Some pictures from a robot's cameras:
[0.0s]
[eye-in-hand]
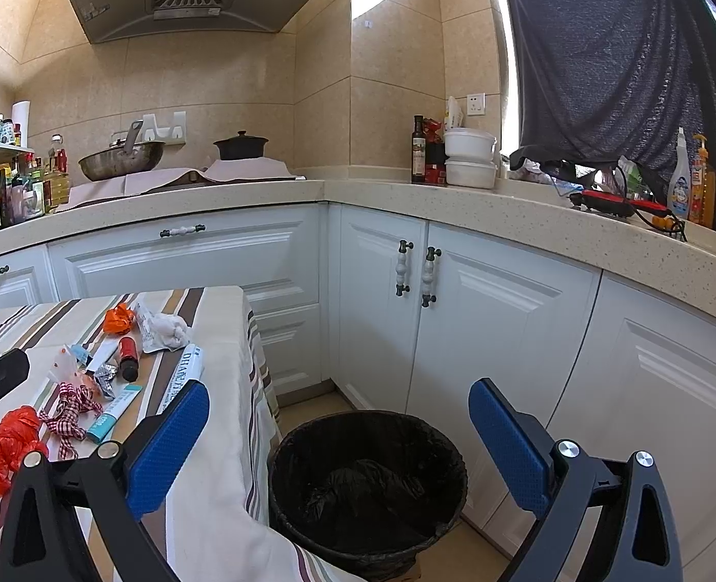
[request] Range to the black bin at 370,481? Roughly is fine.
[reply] 47 cm
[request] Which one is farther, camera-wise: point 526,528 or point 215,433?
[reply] point 526,528
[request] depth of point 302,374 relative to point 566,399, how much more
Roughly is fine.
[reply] 67 cm
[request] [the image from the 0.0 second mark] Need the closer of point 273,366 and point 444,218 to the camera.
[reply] point 444,218
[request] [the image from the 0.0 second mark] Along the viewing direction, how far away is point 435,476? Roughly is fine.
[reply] 42 cm
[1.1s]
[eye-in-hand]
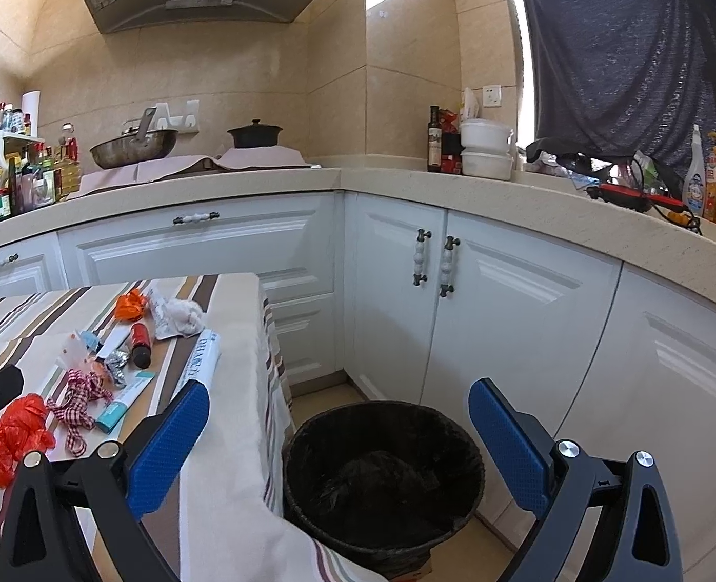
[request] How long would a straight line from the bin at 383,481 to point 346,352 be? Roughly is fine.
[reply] 63 cm
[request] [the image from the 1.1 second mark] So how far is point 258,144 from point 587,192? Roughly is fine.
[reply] 97 cm
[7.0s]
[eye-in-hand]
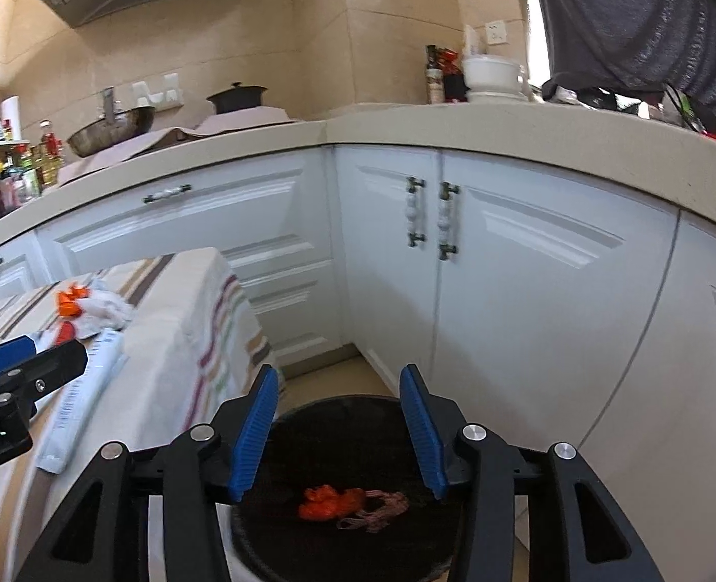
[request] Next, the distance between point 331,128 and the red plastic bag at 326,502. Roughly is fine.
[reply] 74 cm
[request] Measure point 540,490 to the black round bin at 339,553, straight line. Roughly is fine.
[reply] 36 cm
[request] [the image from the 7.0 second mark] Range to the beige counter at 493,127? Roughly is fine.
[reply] 29 cm
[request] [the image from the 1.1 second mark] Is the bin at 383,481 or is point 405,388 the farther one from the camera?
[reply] point 405,388
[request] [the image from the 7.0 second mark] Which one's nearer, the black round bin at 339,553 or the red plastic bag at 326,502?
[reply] the black round bin
